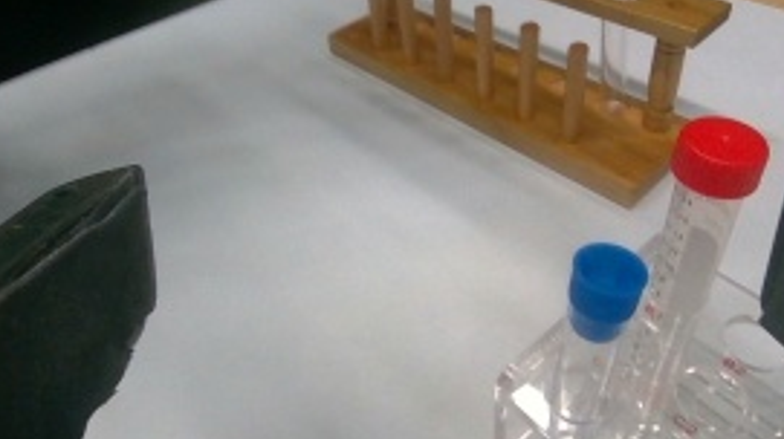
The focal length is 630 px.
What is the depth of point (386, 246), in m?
0.309
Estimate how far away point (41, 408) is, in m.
0.063
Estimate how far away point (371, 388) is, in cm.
25.0
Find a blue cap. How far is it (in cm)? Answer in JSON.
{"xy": [608, 281], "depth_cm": 13.8}
